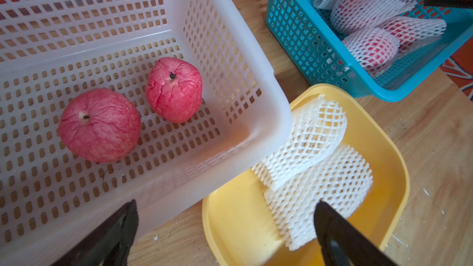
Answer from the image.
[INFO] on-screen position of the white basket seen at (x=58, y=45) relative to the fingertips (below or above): above
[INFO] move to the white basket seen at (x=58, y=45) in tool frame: 21.7 cm to the left; 5.4 cm up; 17.8 cm forward
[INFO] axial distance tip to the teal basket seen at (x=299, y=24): 23.4 cm
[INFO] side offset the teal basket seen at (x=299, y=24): 11.2 cm to the right
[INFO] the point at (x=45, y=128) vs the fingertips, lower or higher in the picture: higher
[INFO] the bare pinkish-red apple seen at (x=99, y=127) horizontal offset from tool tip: 11.6 cm to the left
